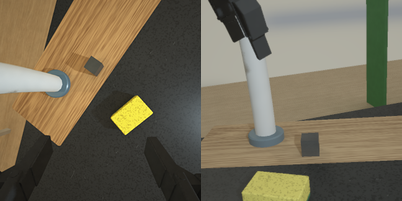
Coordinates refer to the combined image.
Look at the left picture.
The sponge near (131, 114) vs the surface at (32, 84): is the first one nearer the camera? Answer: No.
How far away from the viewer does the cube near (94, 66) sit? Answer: Approx. 33.8 cm.
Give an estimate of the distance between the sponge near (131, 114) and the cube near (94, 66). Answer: Approx. 17.0 cm.
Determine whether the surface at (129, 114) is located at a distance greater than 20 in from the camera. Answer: No.
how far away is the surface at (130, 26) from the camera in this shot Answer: Approx. 35.3 cm.
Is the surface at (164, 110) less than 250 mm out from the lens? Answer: No.
